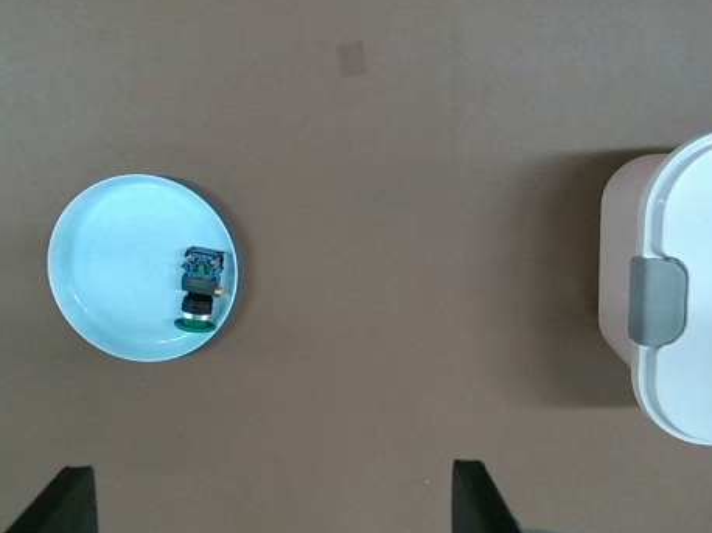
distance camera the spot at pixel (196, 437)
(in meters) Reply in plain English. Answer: The spot at pixel (196, 437) is at a depth of 0.62 meters.
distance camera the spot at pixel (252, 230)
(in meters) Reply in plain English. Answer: The spot at pixel (252, 230) is at a depth of 0.58 meters.
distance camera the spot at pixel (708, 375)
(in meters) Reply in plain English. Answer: The spot at pixel (708, 375) is at a depth of 0.45 meters.
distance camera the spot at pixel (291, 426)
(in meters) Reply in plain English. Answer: The spot at pixel (291, 426) is at a depth of 0.62 meters.
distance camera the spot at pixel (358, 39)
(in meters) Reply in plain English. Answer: The spot at pixel (358, 39) is at a depth of 0.54 meters.
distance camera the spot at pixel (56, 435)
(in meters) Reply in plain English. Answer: The spot at pixel (56, 435) is at a depth of 0.62 meters.
